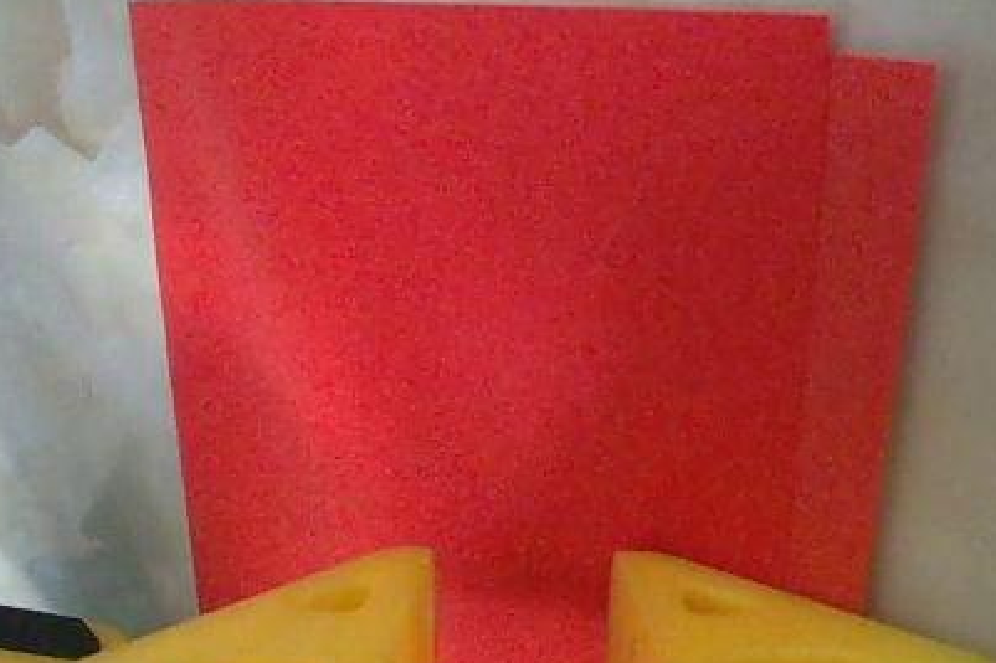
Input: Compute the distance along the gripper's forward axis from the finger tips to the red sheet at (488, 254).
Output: 14 mm forward.
